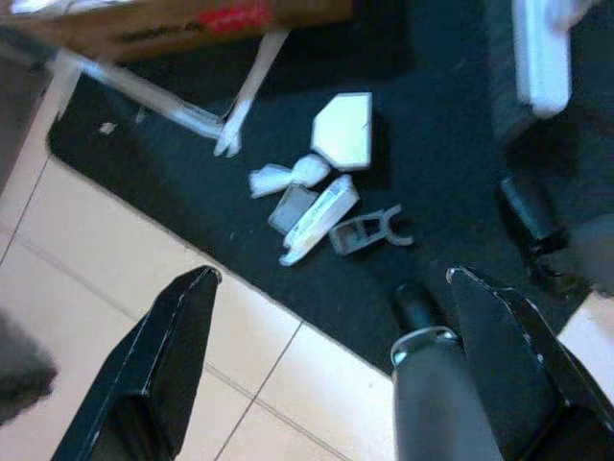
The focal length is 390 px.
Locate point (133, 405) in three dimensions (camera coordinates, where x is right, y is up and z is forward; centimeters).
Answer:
(-3.0, -3.0, 6.5)

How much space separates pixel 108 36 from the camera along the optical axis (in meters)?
0.575

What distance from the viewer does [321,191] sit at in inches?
24.95

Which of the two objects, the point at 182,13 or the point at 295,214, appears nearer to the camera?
the point at 182,13

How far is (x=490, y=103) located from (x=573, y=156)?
0.472ft

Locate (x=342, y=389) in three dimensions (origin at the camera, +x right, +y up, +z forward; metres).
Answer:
(0.057, -0.284, 0.679)

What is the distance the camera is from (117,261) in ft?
2.421

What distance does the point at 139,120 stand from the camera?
69.4 centimetres

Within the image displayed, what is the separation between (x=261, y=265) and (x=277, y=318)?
0.098m

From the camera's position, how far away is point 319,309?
66.7cm

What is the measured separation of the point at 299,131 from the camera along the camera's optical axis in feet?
2.100

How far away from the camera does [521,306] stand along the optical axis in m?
0.081

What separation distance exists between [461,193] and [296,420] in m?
0.488

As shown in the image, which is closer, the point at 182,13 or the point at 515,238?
the point at 182,13

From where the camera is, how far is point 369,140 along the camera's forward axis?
0.571 meters

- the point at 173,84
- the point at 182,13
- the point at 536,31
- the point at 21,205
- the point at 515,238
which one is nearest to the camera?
the point at 536,31

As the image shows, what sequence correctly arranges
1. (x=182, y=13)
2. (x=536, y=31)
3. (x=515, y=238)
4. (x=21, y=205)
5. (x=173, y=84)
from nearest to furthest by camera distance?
(x=536, y=31)
(x=182, y=13)
(x=515, y=238)
(x=173, y=84)
(x=21, y=205)

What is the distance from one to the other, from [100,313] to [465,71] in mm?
782

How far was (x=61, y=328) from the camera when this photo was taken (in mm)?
778

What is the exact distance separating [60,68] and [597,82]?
0.899m

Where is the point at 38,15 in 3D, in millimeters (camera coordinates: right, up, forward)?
(-360, 279, 515)

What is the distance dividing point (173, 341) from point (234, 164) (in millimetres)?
613

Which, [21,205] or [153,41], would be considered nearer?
[153,41]
